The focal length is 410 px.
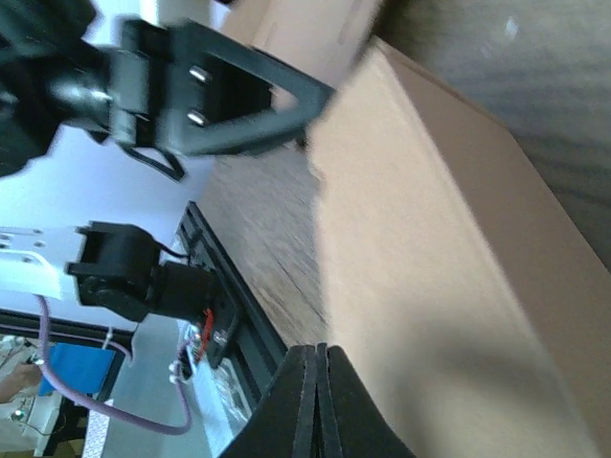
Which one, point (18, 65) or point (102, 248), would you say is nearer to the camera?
point (18, 65)

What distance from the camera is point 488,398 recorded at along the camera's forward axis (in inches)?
3.25

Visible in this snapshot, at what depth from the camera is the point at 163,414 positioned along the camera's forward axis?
1.718 ft

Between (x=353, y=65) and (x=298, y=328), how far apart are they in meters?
0.243

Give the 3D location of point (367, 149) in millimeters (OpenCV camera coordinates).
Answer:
(23, -30, 151)

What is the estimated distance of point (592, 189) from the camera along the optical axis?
170 mm

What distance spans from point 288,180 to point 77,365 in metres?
0.733

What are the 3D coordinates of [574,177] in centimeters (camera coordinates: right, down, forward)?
(11.9, -2.3, 17.7)

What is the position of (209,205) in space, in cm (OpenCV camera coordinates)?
(-14.9, -3.7, 63.6)

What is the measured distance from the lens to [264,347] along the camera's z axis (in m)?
0.362

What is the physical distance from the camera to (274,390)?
2.72 inches

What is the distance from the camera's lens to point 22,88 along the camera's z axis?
253mm

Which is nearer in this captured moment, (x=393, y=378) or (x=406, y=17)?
(x=393, y=378)

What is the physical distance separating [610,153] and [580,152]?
0.012 m

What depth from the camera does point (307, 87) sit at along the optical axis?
0.189 meters

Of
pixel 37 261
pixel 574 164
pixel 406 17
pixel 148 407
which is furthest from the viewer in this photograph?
pixel 148 407

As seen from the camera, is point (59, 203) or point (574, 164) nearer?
point (574, 164)

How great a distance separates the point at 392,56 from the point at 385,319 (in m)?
0.115

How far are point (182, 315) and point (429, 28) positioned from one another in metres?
0.373

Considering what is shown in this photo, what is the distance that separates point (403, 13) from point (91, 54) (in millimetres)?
242

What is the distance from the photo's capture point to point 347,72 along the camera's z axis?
380 mm

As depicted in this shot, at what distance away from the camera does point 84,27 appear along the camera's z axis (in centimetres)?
23.7

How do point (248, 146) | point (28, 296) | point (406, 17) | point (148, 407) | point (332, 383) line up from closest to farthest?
point (332, 383)
point (248, 146)
point (406, 17)
point (148, 407)
point (28, 296)
